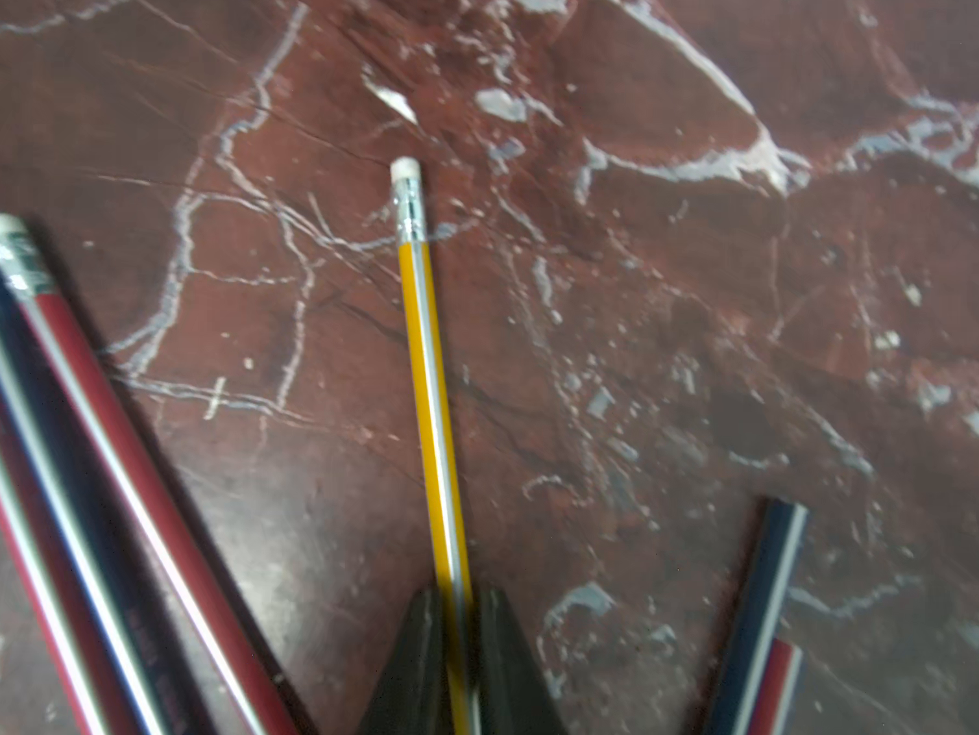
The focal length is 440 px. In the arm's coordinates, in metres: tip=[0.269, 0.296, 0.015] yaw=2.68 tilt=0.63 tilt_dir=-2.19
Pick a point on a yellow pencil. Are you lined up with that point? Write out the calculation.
Yellow pencil: pixel (427, 357)
Where the gripper would land if it went straight down: (459, 607)
Gap right in the image: about -0.009 m
Gap up in the image: about 0.052 m
Image right, in the arm's axes = (cos(yaw), sin(yaw)) = (cos(2.68), sin(2.68)) = (-0.895, 0.445)
Image up, in the arm's axes = (-sin(yaw), cos(yaw)) = (-0.445, -0.895)
Move = gap right * image right + gap up * image up = -0.009 * (-0.895, 0.445) + 0.052 * (-0.445, -0.895) = (-0.015, -0.051) m
New position = tip + move = (0.269, 0.296) + (-0.015, -0.051) = (0.254, 0.245) m
Length of the move = sqrt((-0.015)^2 + (-0.051)^2) = 0.053 m
Lined up (within 0.02 m)? 0.053 >= 0.02, so no
